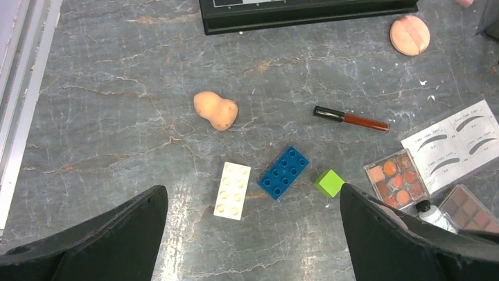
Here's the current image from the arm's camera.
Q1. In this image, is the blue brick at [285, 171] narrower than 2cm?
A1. no

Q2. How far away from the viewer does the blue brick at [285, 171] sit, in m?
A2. 0.371m

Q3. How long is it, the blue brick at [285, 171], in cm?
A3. 6.3cm

